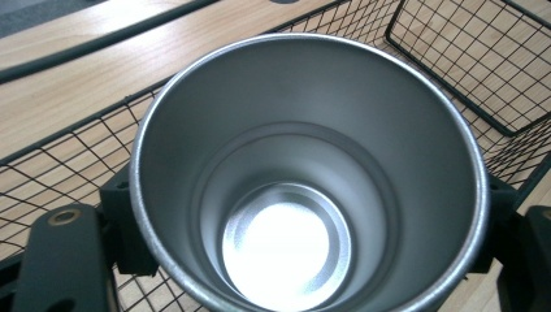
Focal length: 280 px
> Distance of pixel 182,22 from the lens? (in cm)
Maybe 27.6 cm.
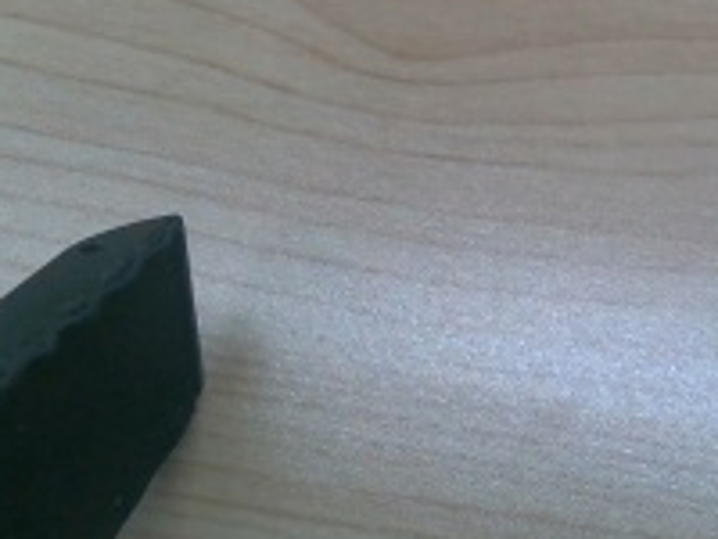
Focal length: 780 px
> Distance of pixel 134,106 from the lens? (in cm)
Maybe 12.6 cm.
